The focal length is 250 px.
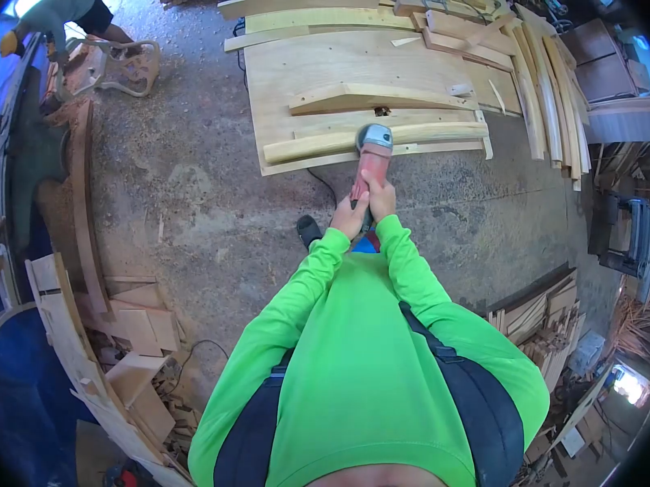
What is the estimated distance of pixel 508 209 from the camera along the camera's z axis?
4.761 feet

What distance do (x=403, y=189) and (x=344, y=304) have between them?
1205 millimetres

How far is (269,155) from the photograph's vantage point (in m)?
0.584

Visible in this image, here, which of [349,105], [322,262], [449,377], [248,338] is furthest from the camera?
[349,105]

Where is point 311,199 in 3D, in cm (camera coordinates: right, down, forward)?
(-7.6, -25.2, 143.2)

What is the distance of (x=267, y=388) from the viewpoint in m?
0.283

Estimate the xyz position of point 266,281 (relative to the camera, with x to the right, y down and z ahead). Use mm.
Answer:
(-351, 229, 1474)

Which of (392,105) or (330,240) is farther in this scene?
(392,105)

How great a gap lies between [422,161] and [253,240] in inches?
44.37

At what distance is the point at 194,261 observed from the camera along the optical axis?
1437 mm

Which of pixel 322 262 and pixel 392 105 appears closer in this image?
pixel 322 262

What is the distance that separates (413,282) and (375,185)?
206 mm

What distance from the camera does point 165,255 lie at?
1413 mm

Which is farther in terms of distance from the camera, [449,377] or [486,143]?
[486,143]

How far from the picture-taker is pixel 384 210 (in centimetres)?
49.5

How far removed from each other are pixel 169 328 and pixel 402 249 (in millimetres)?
1620

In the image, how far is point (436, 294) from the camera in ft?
1.378

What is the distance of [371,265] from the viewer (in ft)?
1.832

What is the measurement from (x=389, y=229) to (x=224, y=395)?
0.410 m

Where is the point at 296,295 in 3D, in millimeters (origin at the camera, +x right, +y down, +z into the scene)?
(-52, 96, 452)

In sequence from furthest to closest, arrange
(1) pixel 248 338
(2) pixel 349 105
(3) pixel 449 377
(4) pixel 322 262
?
(2) pixel 349 105, (4) pixel 322 262, (1) pixel 248 338, (3) pixel 449 377

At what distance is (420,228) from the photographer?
4.794 feet

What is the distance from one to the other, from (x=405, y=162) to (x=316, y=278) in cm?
119.4
